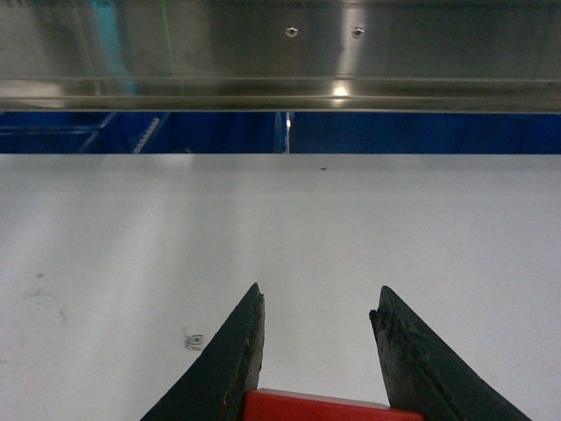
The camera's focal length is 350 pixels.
Prompt: For this image, determine the depth of the red block at (316, 405). Reply in plain English.
Response: 6.9 centimeters or so.

Prompt: what is distance between the red block at (316, 405) and the spot at (379, 331)
Reply in plain English.
Response: Around 3.2 centimeters.

Prompt: Looking at this photo, is the spot at (379, 331) or the white tabletop at (281, 237) farther from where the picture was taken? Reply in plain English.
Response: The white tabletop at (281, 237).

Prompt: depth of the spot at (124, 276)
Reply in plain English.
Response: Around 31.6 centimeters.

